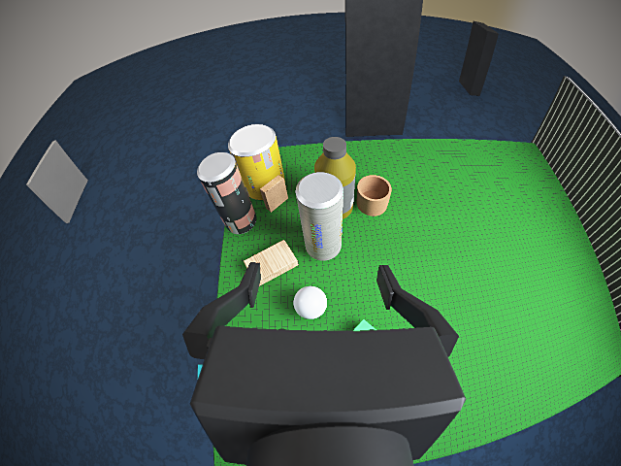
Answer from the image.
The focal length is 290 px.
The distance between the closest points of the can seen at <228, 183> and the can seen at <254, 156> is 1.9 centimeters.
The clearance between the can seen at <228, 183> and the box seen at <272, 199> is 2.0 centimeters.
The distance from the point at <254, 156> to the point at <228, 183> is 6.7 centimeters.
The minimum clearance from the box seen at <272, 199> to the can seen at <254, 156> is 0.5 centimeters.
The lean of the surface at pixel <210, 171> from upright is 90°.
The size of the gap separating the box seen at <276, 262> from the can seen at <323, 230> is 2.0 centimeters.
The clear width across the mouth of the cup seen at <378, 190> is 4.6 centimeters.
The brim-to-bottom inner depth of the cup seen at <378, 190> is 3.4 centimeters.
